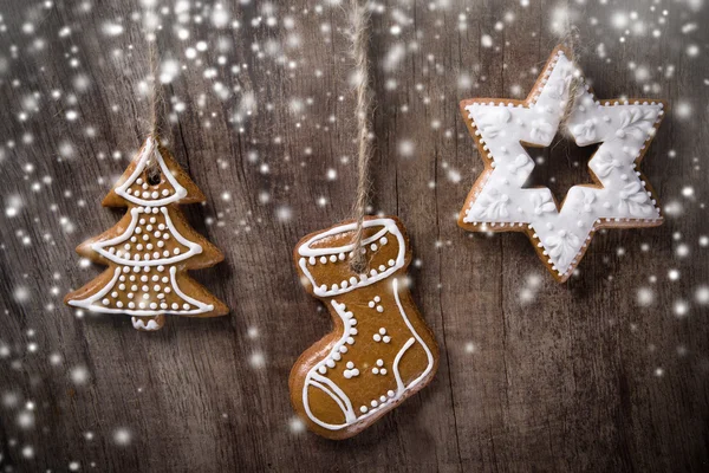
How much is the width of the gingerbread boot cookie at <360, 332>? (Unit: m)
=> 0.043 m.
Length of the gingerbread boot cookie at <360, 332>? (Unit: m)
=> 0.077 m.
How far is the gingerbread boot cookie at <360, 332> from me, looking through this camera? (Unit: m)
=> 0.232 m.
